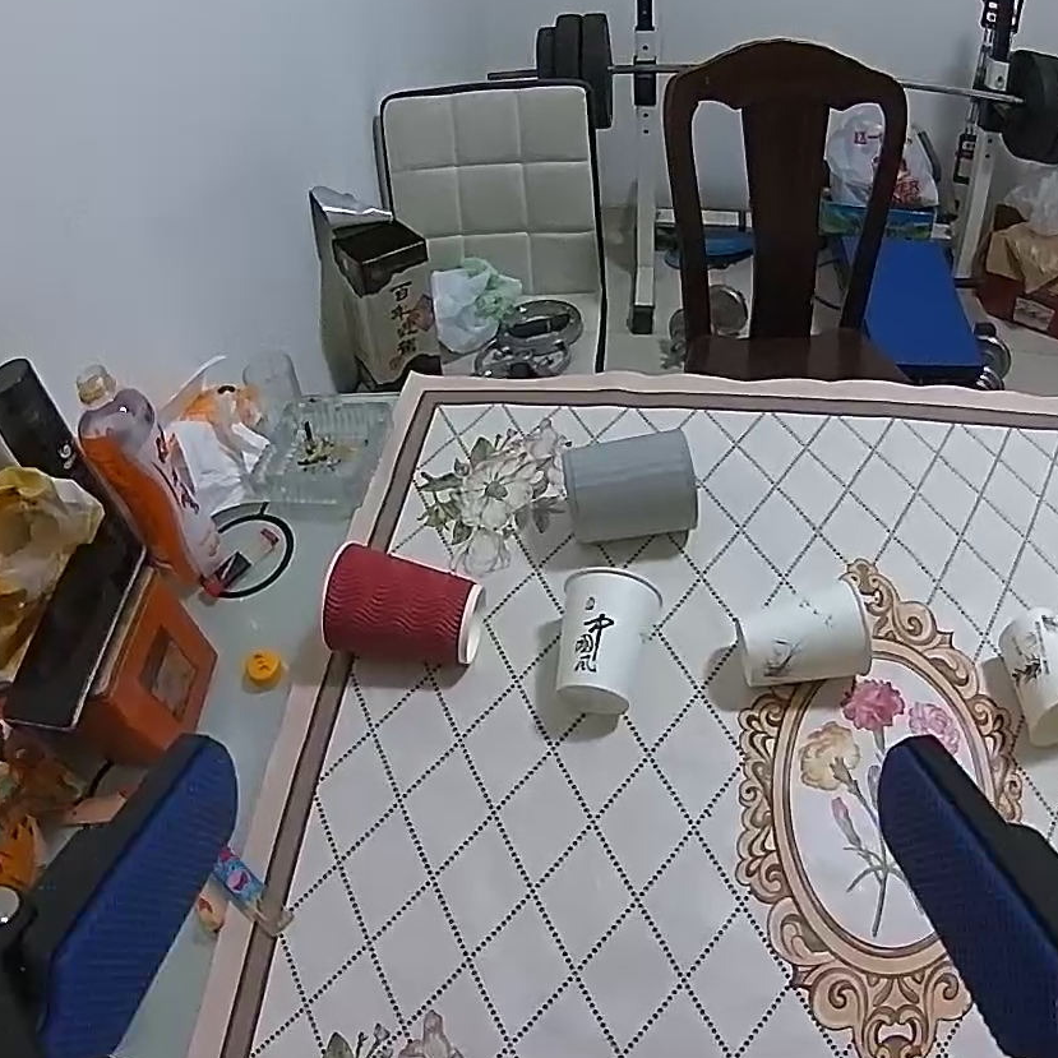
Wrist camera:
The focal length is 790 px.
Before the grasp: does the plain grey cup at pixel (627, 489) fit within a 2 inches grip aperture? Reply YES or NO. NO
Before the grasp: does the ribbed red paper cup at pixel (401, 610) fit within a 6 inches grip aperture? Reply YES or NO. YES
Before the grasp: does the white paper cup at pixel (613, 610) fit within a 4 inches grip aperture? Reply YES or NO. YES
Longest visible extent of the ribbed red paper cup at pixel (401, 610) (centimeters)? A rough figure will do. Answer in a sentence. Physically, the ribbed red paper cup at pixel (401, 610) is about 12 centimeters in length.
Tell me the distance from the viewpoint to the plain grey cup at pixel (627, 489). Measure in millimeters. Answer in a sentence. The distance from the camera to the plain grey cup at pixel (627, 489) is 608 millimeters.
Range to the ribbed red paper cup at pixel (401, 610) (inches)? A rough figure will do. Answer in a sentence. The estimated depth of the ribbed red paper cup at pixel (401, 610) from the camera is 22 inches.
